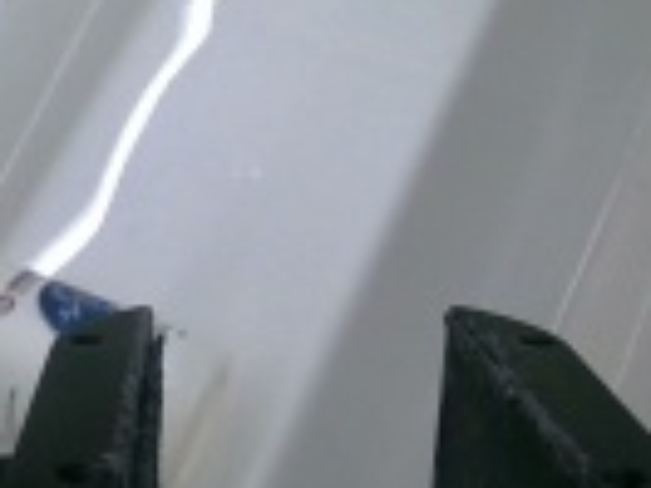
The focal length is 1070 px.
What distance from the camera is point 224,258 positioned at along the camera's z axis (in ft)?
0.77

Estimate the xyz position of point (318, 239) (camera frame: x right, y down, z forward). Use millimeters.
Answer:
(-2, -1, 236)

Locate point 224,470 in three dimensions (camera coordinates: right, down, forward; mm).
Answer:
(-21, 47, 217)

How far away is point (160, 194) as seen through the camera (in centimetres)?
23.8

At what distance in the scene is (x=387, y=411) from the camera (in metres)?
0.22

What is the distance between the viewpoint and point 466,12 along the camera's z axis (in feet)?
0.85

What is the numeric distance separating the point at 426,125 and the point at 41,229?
0.293 feet

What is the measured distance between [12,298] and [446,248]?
94 mm

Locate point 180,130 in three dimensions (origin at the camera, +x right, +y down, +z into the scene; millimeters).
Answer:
(-34, -26, 244)

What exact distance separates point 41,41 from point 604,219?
0.439 ft

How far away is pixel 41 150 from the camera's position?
0.24 metres

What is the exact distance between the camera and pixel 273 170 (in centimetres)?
24.2

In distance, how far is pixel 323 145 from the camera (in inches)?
9.63

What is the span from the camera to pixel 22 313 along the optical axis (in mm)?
199

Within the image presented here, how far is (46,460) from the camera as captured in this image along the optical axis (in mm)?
78

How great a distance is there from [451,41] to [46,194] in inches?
3.91
